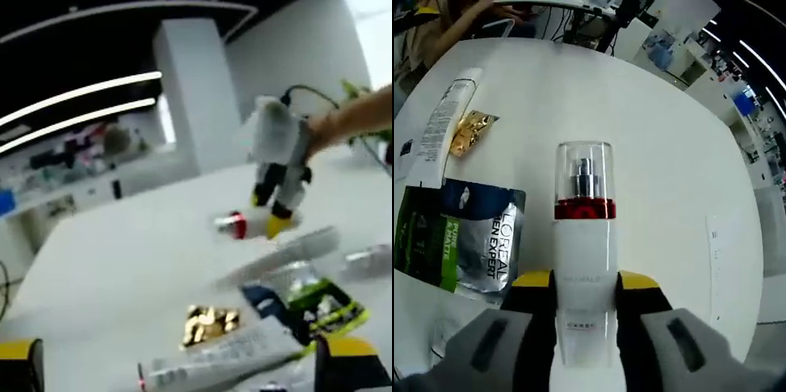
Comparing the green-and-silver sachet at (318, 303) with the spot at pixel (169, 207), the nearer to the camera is the green-and-silver sachet at (318, 303).
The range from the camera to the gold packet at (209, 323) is 25.4 cm.
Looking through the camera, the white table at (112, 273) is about 44.6 cm away.
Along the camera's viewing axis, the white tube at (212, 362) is 19.0 cm out.
